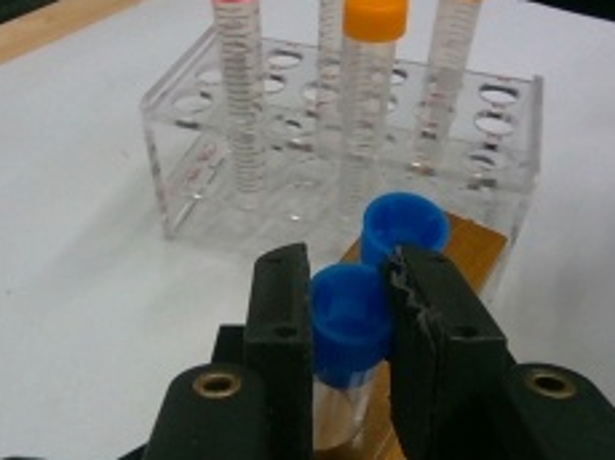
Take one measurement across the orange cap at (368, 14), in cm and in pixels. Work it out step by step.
Real size ≈ 1.9 cm
Opposite edges: (346, 14), (405, 14)
Size in the image = 405 - 346 = 59 px
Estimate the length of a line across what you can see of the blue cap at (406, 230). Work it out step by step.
Real size ≈ 1.4 cm
Opposite edges: (364, 230), (447, 230)
Size in the image = 447 - 364 = 83 px
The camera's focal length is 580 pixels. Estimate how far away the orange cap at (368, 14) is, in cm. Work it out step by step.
Distance = focal length × real size / size in the image = 580 × 1.9 / 59 = 18.7 cm
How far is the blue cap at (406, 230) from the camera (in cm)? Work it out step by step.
Distance = focal length × real size / size in the image = 580 × 1.4 / 83 = 9.8 cm
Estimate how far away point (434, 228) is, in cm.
9.7
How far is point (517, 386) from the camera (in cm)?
6.8
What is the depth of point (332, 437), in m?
0.103
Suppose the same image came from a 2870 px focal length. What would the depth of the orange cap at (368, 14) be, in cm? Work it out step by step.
Distance = focal length × real size / size in the image = 2870 × 1.9 / 59 = 92.4 cm
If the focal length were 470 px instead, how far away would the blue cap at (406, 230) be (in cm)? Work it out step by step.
Distance = focal length × real size / size in the image = 470 × 1.4 / 83 = 7.9 cm
